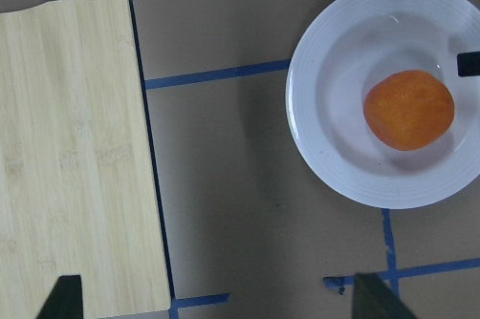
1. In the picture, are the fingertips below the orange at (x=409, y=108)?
Yes.
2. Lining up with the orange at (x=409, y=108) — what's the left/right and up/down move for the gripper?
You'd go 194 mm right and 46 mm up.
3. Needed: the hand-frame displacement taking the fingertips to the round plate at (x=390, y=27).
The round plate at (x=390, y=27) is 197 mm right, 125 mm up and 303 mm forward.
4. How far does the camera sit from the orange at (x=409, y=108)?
Depth: 402 mm.
